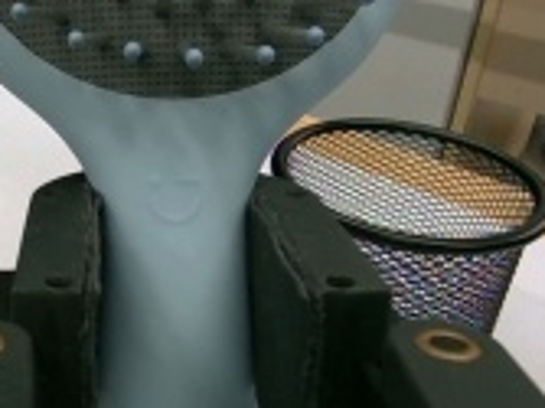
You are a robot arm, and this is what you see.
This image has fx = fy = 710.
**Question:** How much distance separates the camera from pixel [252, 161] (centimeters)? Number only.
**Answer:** 10

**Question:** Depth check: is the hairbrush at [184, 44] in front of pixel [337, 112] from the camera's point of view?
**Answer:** Yes

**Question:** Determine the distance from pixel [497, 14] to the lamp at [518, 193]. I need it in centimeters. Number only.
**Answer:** Not in the image

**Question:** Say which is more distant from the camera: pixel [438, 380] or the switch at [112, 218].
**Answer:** Not visible

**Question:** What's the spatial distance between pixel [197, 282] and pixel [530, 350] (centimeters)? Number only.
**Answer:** 28

